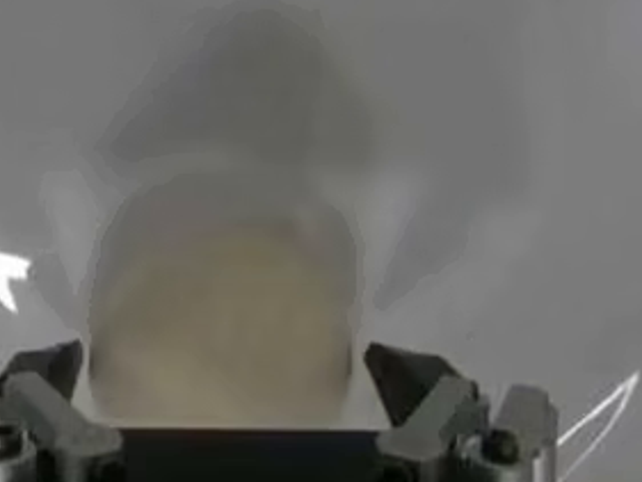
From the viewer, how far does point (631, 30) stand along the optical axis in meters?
0.27

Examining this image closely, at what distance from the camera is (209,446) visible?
6.48 inches

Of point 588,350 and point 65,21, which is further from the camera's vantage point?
point 588,350

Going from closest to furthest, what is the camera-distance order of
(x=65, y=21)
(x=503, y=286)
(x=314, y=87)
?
(x=65, y=21)
(x=314, y=87)
(x=503, y=286)

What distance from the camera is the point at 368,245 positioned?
258 mm

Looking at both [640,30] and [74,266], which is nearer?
[74,266]

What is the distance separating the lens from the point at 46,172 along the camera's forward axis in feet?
0.74

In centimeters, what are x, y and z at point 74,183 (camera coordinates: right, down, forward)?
(-7.9, -1.8, 22.9)

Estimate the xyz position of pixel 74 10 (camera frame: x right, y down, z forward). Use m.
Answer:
(-0.077, -0.072, 0.220)

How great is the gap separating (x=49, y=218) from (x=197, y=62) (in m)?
0.07

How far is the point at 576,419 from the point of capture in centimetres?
28.8

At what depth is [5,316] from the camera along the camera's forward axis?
231 mm

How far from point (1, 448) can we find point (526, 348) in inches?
7.47

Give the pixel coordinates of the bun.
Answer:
(225, 295)

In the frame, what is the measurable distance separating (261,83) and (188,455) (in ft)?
0.41

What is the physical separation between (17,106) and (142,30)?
0.05 m

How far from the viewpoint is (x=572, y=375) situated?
28.4 cm

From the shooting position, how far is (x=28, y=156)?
0.734 ft
